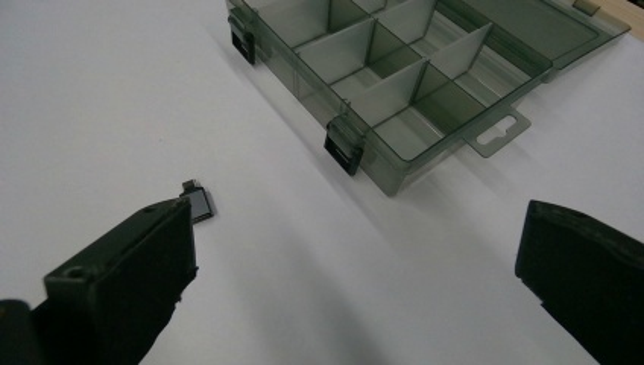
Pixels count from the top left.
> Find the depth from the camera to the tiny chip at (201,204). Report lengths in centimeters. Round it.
~19cm
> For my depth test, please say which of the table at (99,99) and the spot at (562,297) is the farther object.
the table at (99,99)
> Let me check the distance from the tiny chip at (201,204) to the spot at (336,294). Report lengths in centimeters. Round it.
~9cm
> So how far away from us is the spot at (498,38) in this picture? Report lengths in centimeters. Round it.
~22cm
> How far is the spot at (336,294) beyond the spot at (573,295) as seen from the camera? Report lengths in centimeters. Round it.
~10cm
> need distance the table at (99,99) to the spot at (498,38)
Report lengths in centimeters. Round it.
~28cm
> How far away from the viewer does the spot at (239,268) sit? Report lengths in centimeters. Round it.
~18cm
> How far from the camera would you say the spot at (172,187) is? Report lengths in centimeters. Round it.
~20cm
